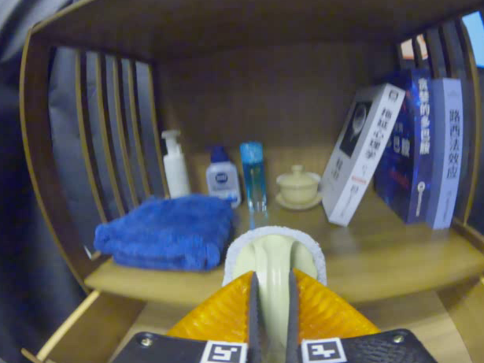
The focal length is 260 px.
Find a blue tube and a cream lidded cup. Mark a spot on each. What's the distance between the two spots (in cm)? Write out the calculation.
Blue tube: at (254, 175), depth ≈ 46.7 cm
Cream lidded cup: at (299, 185), depth ≈ 44.7 cm
Gap across the image ≈ 8.2 cm
Depth gap = 46.7 − 44.7 = 2.0 cm
Straight-line distance = √(gap across the image² + depth gap²) = √(8.2² + 2.0²) = 8.4 cm
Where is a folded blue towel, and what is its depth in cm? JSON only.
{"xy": [168, 232], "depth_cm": 28.8}
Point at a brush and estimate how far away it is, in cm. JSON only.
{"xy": [274, 252], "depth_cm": 15.0}
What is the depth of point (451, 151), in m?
0.30
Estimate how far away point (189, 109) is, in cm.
52.7
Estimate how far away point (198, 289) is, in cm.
26.1
